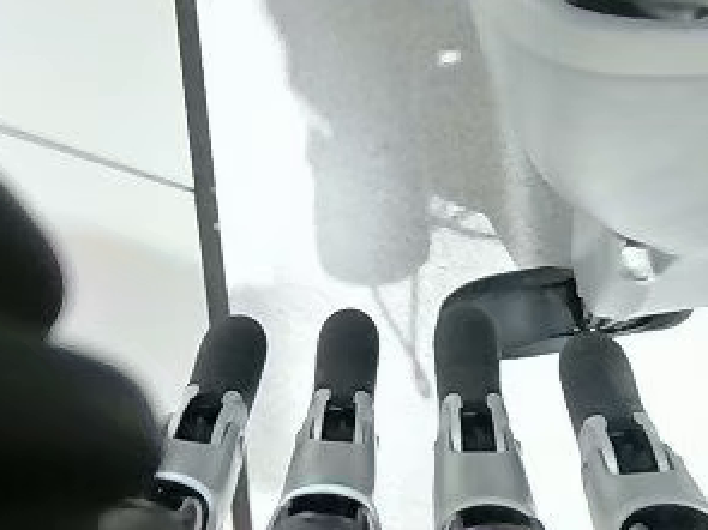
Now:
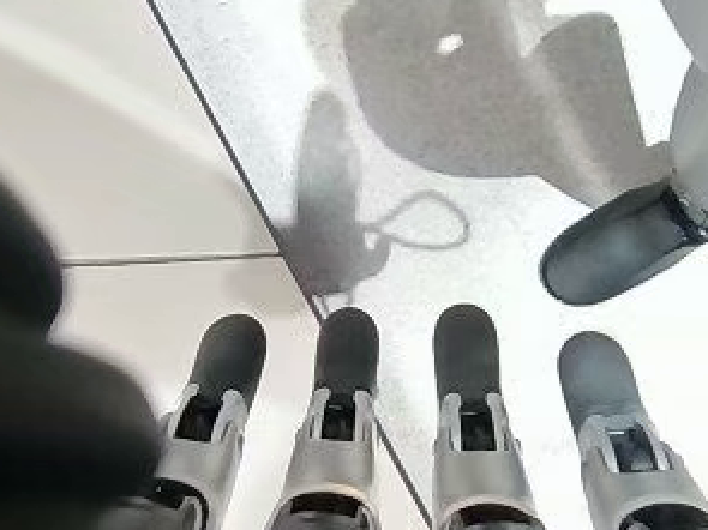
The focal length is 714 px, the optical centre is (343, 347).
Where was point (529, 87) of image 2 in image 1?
[499, 133]
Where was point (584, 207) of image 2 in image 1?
[511, 263]
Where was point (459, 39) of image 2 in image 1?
[454, 62]
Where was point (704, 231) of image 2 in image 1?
[593, 328]
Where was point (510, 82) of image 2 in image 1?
[483, 121]
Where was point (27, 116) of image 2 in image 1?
out of view
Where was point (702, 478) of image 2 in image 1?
out of view
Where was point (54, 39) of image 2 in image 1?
out of view
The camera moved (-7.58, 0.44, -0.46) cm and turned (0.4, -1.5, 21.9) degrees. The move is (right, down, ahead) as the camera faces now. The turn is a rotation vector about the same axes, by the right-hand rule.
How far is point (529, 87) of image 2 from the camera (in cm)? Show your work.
Match in image 1: (499, 133)
Lens distortion: small
Corrected for the turn = (499, 133) rotated by (-0.4, 1.5, -21.9) degrees = (427, 91)
Parallax in x = 427 − 529 = -102 px
Pixels from centre = 427 − 343 = 84 px
Depth = (focal length × move right − pixels from centre × move ahead) ÷ parallax = (714 × (-7.58) − 84 × (-0.46)) ÷ (-102) = (-5412.12 − (-38.64)) ÷ (-102) = -5373.48 ÷ (-102) = 52.7 cm
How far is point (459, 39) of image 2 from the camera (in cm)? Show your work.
Match in image 1: (454, 62)
Lens distortion: small
Corrected for the turn = (454, 62) rotated by (-0.4, 1.5, -21.9) degrees = (359, 43)
Parallax in x = 359 − 459 = -100 px
Pixels from centre = 359 − 343 = 16 px
Depth = (focal length × move right − pixels from centre × move ahead) ÷ parallax = (714 × (-7.58) − 16 × (-0.46)) ÷ (-100) = (-5412.12 − (-7.36)) ÷ (-100) = -5404.76 ÷ (-100) = 54.0 cm
